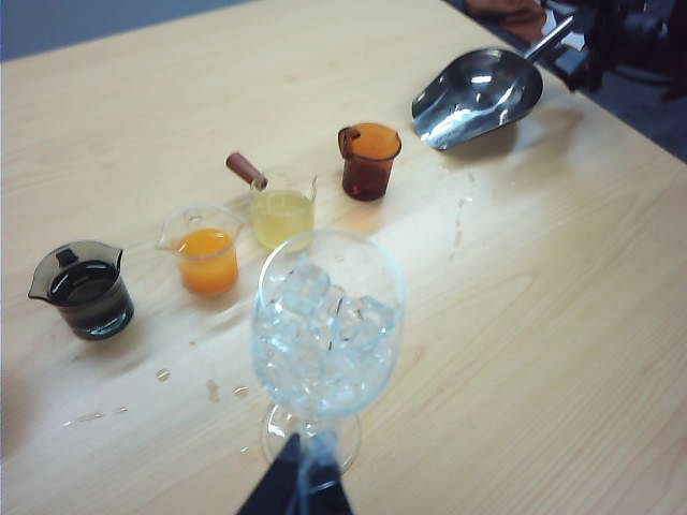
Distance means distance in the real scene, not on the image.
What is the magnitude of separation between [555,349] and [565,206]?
190mm

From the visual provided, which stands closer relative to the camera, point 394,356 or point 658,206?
point 394,356

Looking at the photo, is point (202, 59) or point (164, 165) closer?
point (164, 165)

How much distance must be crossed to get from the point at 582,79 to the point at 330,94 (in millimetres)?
329

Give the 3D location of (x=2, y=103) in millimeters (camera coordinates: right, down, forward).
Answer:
(-396, -176, 551)

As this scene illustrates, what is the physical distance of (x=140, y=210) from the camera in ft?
1.581

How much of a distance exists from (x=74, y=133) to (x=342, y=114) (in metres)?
0.304

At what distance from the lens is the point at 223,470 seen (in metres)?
0.349

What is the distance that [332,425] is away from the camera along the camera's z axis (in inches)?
14.80

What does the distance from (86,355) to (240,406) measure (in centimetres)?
13.0

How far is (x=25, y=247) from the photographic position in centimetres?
44.2

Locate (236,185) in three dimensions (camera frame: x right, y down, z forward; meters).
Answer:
(-0.123, -0.078, 0.517)

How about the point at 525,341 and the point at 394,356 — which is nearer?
the point at 394,356

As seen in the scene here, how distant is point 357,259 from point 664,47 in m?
0.406

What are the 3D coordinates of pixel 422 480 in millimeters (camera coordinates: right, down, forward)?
(51, 163, 360)

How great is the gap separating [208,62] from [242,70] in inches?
1.77

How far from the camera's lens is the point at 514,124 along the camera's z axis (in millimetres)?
636

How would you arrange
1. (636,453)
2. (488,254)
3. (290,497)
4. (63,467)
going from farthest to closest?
(488,254), (636,453), (63,467), (290,497)

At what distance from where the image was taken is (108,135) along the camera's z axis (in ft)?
1.767

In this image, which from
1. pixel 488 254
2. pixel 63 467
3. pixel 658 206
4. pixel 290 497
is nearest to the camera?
pixel 290 497

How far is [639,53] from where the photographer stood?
1.807 feet

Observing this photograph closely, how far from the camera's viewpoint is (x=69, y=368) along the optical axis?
1.247 ft

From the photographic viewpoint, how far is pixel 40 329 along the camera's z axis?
39.6cm
